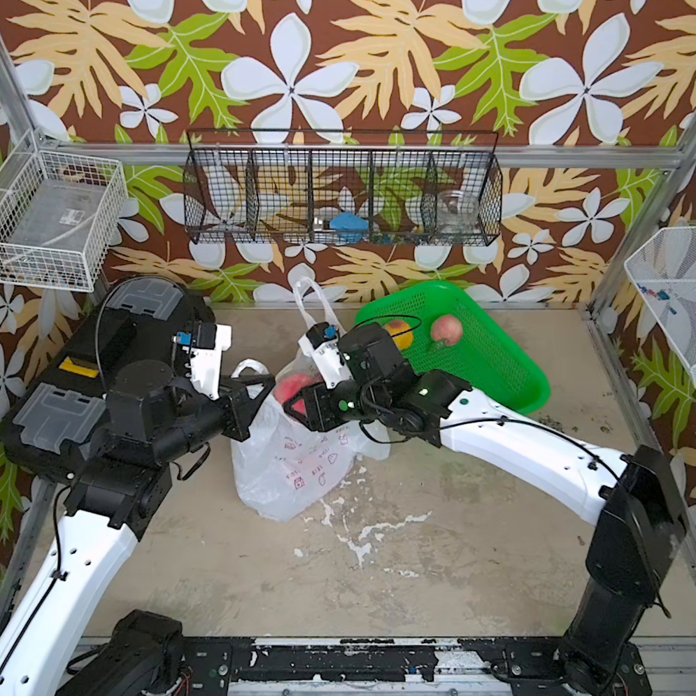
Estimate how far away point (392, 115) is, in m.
0.91
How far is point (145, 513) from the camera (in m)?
0.51
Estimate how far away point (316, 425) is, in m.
0.70
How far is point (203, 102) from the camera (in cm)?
89.4
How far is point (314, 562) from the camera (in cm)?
85.9
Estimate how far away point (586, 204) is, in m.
1.06
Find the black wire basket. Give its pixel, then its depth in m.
(281, 187), 0.987 m
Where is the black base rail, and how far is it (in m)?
(529, 666), 0.756 m
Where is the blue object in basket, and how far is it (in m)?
(349, 227), 0.962 m
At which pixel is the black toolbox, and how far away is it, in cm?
(145, 317), 96.9 cm
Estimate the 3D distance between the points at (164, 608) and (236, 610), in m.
0.12
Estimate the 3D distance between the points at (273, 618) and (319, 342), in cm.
45.0
